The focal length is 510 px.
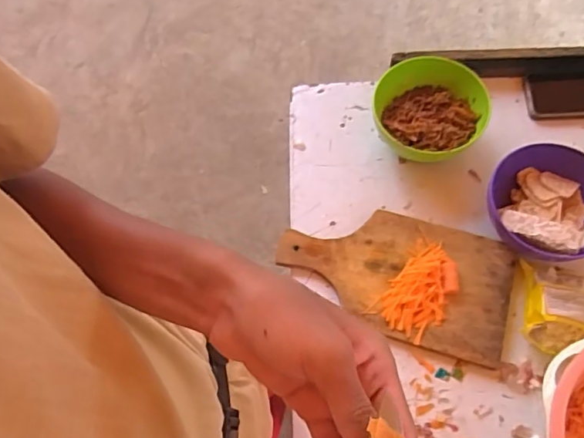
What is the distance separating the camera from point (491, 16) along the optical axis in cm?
189.2

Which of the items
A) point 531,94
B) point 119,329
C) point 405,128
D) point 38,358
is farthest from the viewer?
point 531,94

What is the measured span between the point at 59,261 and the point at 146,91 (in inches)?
61.64

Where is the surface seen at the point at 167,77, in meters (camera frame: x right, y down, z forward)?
(-0.436, -0.489, 1.774)

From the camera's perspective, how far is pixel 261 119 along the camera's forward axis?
5.404ft

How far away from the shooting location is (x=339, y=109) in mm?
789

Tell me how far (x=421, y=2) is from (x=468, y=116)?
1339 mm

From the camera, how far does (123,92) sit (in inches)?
67.80

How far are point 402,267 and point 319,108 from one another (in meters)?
0.283

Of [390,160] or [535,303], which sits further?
[390,160]

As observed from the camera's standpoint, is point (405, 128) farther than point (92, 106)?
No

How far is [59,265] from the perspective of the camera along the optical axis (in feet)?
0.926

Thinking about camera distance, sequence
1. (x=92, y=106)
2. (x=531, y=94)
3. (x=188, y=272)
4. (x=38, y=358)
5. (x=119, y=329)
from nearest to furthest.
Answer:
(x=38, y=358) < (x=188, y=272) < (x=119, y=329) < (x=531, y=94) < (x=92, y=106)

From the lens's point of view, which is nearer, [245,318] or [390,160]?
[245,318]

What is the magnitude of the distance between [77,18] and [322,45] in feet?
3.020

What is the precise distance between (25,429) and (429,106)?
25.35 inches

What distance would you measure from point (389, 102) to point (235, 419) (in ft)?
1.629

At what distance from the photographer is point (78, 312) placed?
0.285 metres

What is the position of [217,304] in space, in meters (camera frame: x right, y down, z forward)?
(-0.040, 0.046, 0.271)

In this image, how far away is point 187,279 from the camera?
281 mm

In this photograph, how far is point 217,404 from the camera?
1.305ft

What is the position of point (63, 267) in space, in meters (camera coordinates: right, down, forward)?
(-0.129, 0.028, 0.284)

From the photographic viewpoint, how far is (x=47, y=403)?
231 millimetres
